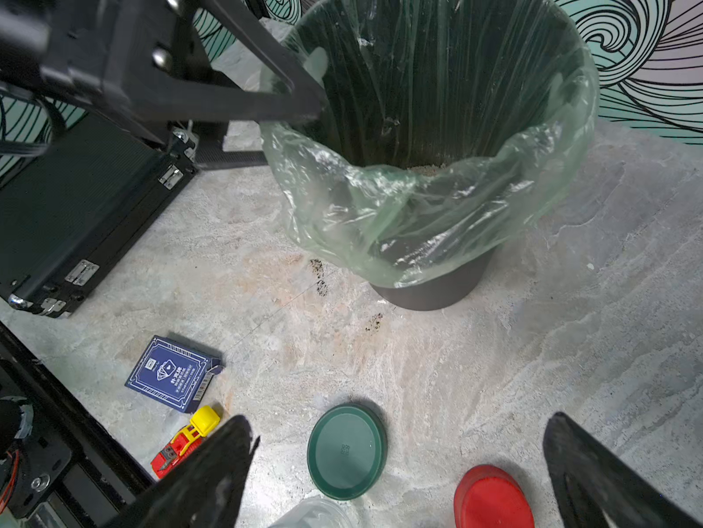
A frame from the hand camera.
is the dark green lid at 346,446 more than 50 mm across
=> Yes.
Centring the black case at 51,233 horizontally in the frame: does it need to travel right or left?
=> right
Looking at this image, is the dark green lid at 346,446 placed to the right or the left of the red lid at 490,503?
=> left
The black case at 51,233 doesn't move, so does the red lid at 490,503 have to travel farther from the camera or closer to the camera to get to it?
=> farther
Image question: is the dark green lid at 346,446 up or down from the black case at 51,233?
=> down
